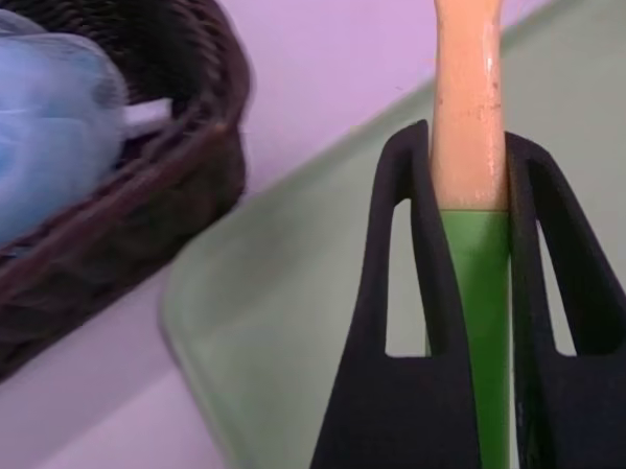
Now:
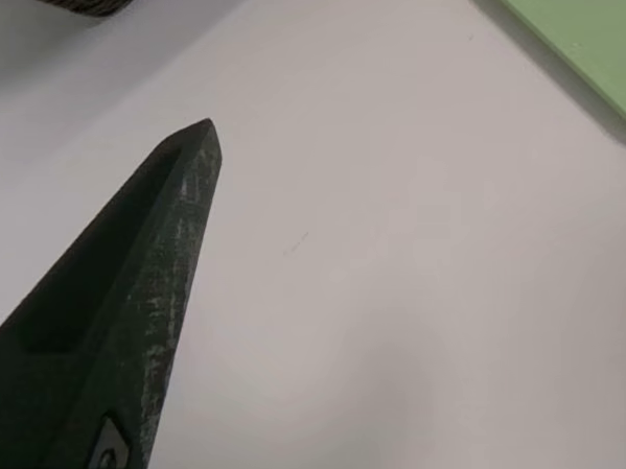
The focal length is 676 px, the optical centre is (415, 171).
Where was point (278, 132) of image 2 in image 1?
out of view
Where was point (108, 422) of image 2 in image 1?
on the gripper
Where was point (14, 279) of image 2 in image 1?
out of view
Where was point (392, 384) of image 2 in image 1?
out of view
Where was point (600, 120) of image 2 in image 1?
out of view
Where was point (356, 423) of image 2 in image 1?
out of view
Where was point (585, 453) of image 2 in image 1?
out of view
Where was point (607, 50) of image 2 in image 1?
out of view
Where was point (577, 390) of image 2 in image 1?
out of view
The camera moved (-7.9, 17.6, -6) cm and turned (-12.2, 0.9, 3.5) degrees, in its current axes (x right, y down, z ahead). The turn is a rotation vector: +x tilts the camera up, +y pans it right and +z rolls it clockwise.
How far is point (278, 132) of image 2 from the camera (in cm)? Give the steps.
Same point in image 1: out of view, so can't triangulate
Depth: about 33.4 cm
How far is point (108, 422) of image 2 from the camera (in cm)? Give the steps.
Same point in image 1: it moves with the camera, so can't triangulate
Depth: about 7.5 cm
